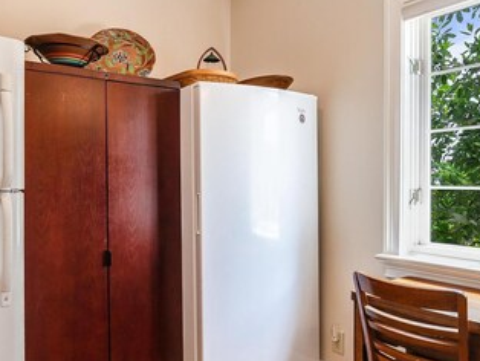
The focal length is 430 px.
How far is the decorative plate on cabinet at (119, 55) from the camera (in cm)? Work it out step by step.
Edges: (91, 64), (155, 64)
Physical size ≈ 36.1 cm
Size in pixels = 155 - 91 = 64 px
Distance from the camera = focal length · physical size / size in pixels = 430 · 36.1 / 64 = 242.5 cm
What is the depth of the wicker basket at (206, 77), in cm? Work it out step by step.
Edges: (167, 79), (234, 75)
Physical size ≈ 33.6 cm
Size in pixels = √((234 - 167)² + (79 - 75)²) = 67 px
Distance from the camera = focal length · physical size / size in pixels = 430 · 33.6 / 67 = 215.6 cm
